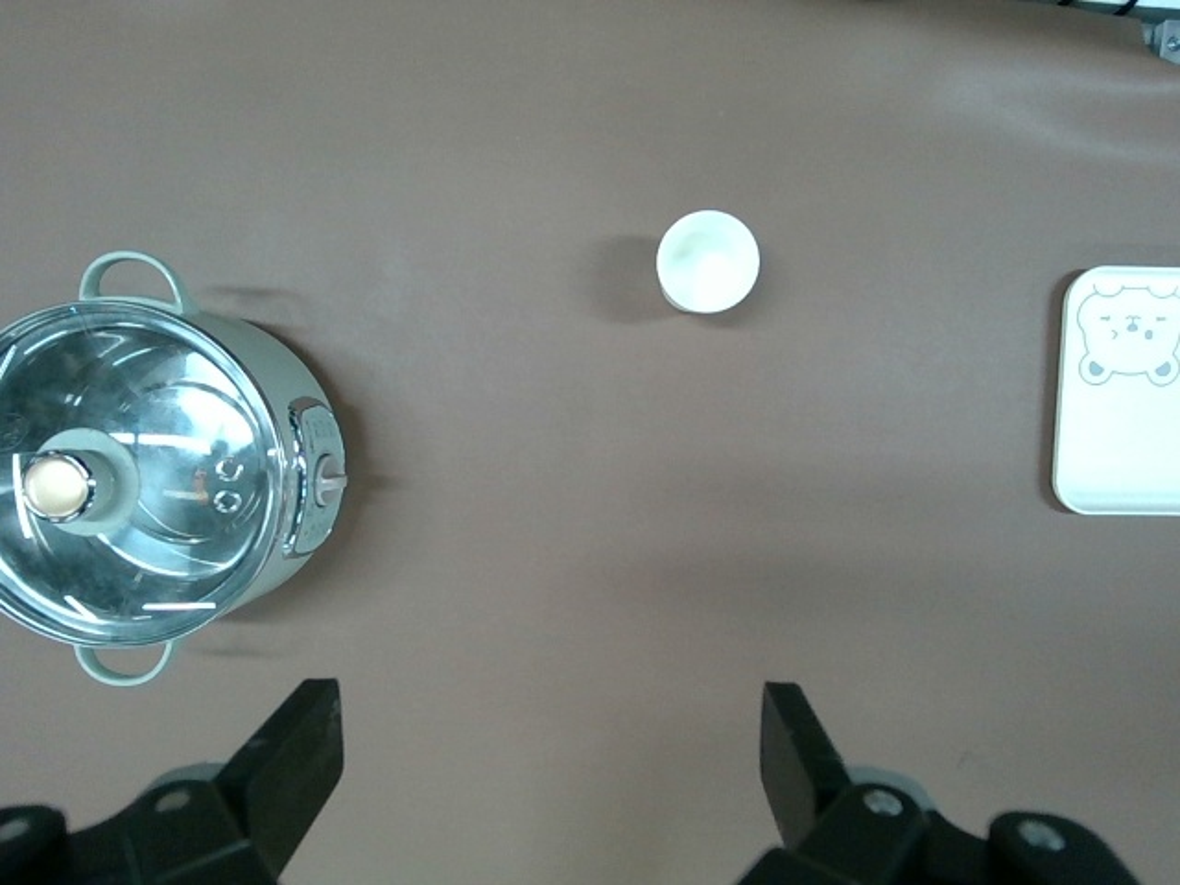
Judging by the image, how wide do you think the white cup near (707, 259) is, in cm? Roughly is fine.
around 8cm

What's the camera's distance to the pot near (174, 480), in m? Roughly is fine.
around 0.56m

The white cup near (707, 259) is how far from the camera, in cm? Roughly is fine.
around 56cm

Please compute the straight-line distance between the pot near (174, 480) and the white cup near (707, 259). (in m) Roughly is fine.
around 0.45m

